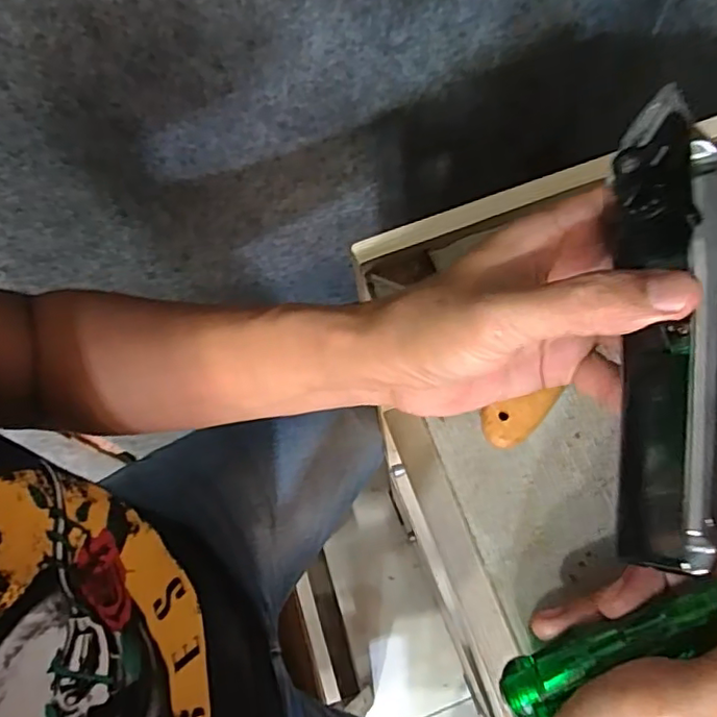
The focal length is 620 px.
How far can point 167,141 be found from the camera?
1.750 feet

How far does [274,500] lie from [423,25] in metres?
0.45

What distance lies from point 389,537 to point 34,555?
92.8 centimetres

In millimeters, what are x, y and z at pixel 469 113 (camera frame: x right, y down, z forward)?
(115, -247, 639)

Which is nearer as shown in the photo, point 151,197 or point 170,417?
point 170,417

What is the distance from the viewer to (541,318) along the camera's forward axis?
21.4 cm

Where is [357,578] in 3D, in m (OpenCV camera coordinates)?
(0.002, 0.417, 1.143)

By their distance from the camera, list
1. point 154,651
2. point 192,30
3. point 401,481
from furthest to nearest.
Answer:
point 401,481
point 192,30
point 154,651

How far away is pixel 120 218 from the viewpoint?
0.59 m

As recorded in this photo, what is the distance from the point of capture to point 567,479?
0.959 ft

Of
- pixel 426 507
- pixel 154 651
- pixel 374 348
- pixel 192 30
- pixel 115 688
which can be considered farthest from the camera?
pixel 426 507

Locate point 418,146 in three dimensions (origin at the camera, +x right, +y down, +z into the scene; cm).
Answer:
(6.4, -21.8, 65.5)

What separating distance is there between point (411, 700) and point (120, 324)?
96.9cm

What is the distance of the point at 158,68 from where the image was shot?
0.47 meters

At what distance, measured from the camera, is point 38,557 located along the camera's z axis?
28.9 centimetres

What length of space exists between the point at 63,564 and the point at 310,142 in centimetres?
42.4

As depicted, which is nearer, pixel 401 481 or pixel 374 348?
pixel 374 348

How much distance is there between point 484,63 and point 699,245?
45.3cm

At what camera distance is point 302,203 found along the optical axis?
668mm

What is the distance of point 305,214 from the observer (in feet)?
2.25

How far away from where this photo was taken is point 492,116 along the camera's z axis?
65.0 centimetres

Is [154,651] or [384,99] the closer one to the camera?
[154,651]

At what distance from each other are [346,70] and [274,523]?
41.6cm
